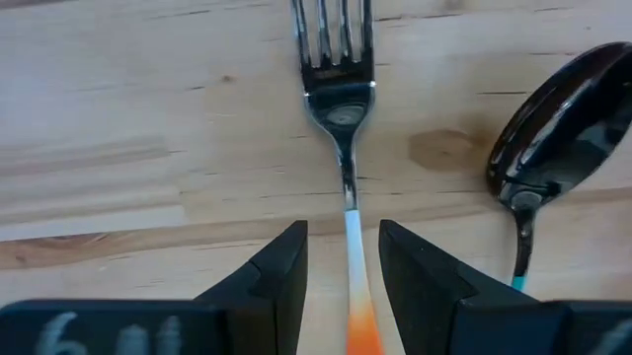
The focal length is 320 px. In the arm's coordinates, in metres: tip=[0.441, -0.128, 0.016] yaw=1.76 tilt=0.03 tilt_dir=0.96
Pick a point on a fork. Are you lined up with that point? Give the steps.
Fork: at (345, 187)
Where the gripper would land: (341, 204)
Offset right in the picture ≈ 0.001 m
Offset up in the picture ≈ 0.007 m
Picture right, in the arm's axes = (cos(yaw), sin(yaw)) = (cos(1.76), sin(1.76)) = (-0.188, 0.982)
Picture up, in the arm's axes = (-sin(yaw), cos(yaw)) = (-0.982, -0.188)
Move = offset right · picture right + offset up · picture up = 0.001 · (-0.188, 0.982) + 0.007 · (-0.982, -0.188) = (-0.007, 0.000) m
Goal = tip + move = (0.441, -0.128) + (-0.007, 0.000) = (0.434, -0.128) m
Length of the move = √((-0.007)² + 0.000²) = 0.007 m
Lined up (within 0.02 m)? 0.007 < 0.02, so yes
